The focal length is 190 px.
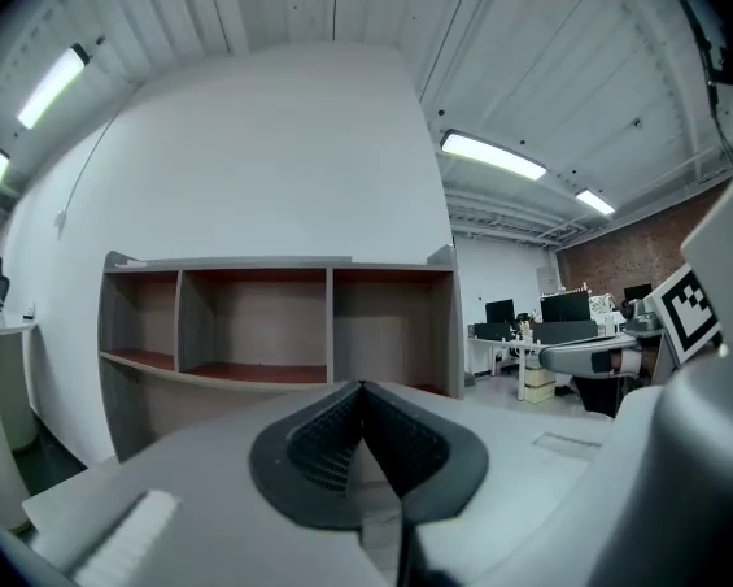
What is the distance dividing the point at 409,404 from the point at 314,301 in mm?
399

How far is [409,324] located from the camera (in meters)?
0.479

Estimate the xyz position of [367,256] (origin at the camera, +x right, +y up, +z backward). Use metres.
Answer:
(0.004, 0.094, -0.488)

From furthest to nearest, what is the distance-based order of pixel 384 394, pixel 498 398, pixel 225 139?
pixel 498 398 → pixel 225 139 → pixel 384 394

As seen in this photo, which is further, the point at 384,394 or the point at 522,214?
the point at 522,214

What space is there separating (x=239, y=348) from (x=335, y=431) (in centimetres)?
44.2

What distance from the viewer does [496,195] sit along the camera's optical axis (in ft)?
8.006

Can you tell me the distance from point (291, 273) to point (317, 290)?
0.103 m

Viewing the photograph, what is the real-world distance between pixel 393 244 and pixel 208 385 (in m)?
0.516

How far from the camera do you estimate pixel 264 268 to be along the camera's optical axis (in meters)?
0.323

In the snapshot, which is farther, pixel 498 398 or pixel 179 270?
pixel 498 398

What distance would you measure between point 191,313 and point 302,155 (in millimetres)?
534

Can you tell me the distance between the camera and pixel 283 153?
497 mm

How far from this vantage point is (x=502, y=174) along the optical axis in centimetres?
201.2

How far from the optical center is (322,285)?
1.507 ft

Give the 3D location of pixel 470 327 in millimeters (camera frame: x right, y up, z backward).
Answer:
(1828, -617, -3215)

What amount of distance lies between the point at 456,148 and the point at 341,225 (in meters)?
1.463

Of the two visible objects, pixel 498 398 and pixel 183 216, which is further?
pixel 498 398

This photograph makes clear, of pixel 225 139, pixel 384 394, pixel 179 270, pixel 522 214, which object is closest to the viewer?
pixel 384 394

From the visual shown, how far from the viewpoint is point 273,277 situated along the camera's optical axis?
1.273ft

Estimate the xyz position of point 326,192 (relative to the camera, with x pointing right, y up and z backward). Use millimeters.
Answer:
(-111, 280, -497)

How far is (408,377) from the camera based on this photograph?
1.508 ft

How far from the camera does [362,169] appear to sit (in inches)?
20.64
